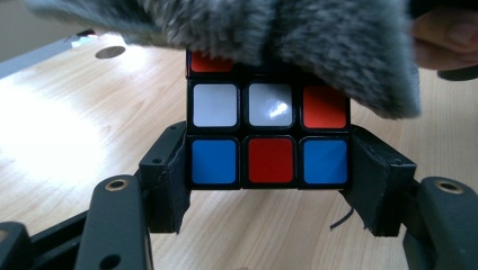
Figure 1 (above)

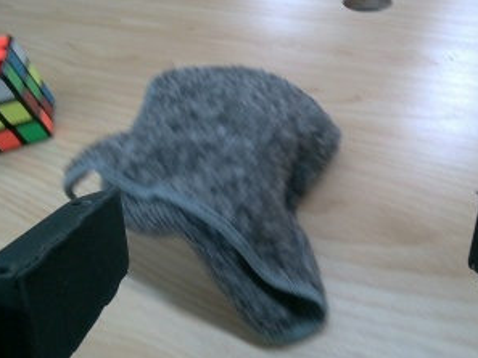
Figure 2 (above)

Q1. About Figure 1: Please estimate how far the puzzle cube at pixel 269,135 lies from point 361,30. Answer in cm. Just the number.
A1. 4.4

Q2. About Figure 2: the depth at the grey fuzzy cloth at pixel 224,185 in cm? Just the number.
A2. 15.1

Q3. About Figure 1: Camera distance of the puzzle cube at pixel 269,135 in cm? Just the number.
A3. 8.9

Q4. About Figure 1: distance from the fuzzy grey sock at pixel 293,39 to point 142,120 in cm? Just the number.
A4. 22.1

